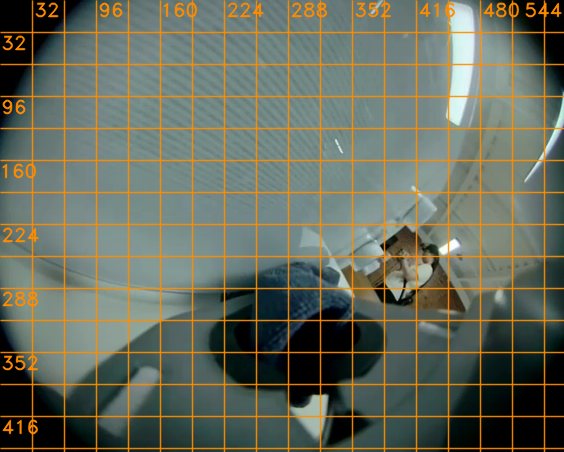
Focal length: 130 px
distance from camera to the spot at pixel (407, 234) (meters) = 3.25
